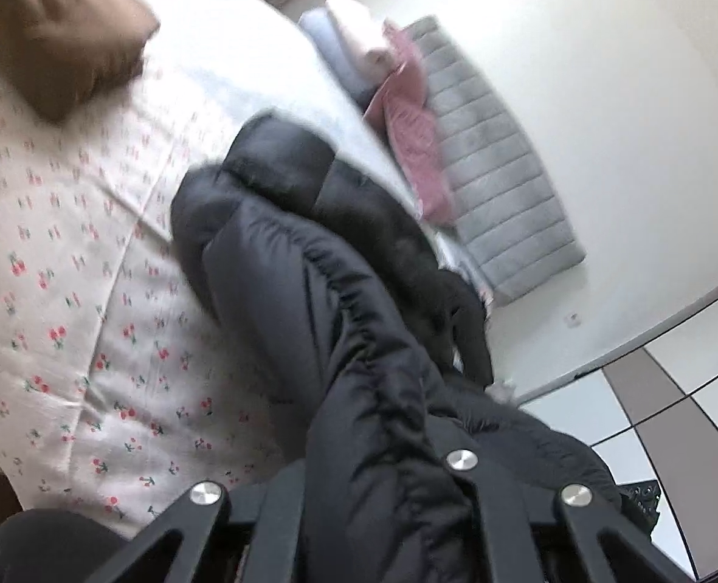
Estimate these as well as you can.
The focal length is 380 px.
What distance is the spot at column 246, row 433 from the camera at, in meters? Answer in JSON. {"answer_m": 0.35}
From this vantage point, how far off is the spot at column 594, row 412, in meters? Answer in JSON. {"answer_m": 1.56}
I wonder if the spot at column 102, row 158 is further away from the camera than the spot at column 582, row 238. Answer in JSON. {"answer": false}
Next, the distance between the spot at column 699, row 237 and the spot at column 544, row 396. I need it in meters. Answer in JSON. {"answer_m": 1.43}
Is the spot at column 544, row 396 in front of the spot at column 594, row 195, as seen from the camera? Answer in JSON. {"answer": false}
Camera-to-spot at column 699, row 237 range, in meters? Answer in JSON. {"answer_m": 1.53}
